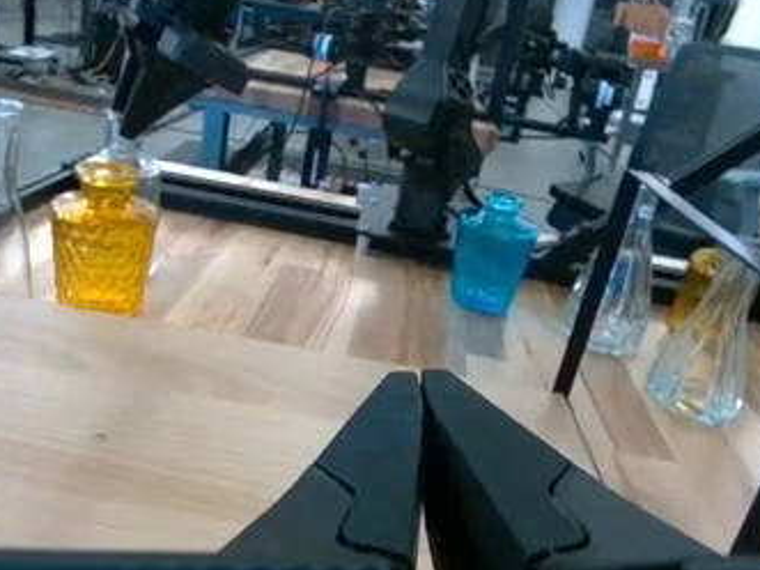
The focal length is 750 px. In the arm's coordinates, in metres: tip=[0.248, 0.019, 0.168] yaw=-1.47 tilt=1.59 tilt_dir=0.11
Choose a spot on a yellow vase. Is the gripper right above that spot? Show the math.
Yellow vase: pixel (106, 221)
Going straight down, the gripper lands: below the image
Error right in the image ≈ -0.170 m
Error up in the image ≈ 0.392 m
Image right, in the arm's axes = (cos(yaw), sin(yaw)) = (cos(-1.47), sin(-1.47)) = (0.101, -0.995)
Image up, in the arm's axes = (-sin(yaw), cos(yaw)) = (0.995, 0.101)
Move = error right × image right + error up × image up = -0.170 × (0.101, -0.995) + 0.392 × (0.995, 0.101) = (0.373, 0.209) m
New position = tip + move = (0.248, 0.019) + (0.373, 0.209) = (0.621, 0.228) m
Distance to move = √(0.373² + 0.209²) = 0.428 m
Lined up (within 0.02 m)? 0.428 ≥ 0.02, so no
